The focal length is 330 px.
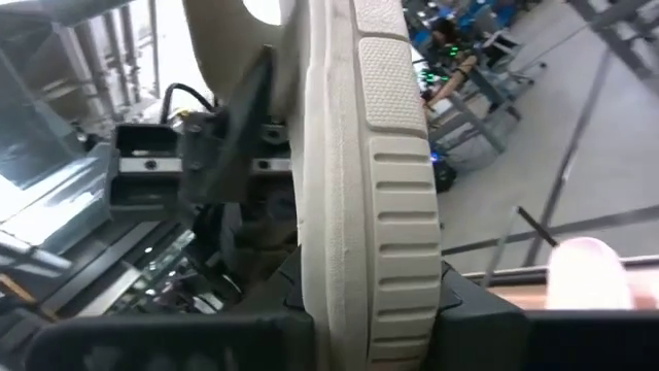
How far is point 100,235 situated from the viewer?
11.904 ft

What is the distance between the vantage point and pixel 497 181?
2784 millimetres

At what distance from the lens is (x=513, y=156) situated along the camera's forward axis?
2.85m

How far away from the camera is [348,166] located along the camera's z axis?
6.7cm

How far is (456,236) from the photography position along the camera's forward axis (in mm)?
2762

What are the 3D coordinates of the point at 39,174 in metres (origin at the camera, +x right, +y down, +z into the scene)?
(-2.694, -0.084, 3.111)

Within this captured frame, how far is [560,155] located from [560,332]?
9.184ft

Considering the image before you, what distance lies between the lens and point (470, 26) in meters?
3.61

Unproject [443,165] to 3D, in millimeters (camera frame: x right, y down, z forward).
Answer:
(1236, -195, 3568)

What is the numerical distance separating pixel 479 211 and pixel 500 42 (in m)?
2.10

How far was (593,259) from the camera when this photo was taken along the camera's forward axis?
401mm

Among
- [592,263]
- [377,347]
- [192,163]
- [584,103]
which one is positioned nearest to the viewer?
[377,347]

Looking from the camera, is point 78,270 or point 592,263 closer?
point 592,263

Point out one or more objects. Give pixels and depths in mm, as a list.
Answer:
- sole (372, 257): 63 mm

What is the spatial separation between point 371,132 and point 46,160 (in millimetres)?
4029

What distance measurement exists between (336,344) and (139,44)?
3998 mm

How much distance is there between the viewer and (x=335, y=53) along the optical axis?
74mm

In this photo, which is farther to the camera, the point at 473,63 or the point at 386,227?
the point at 473,63
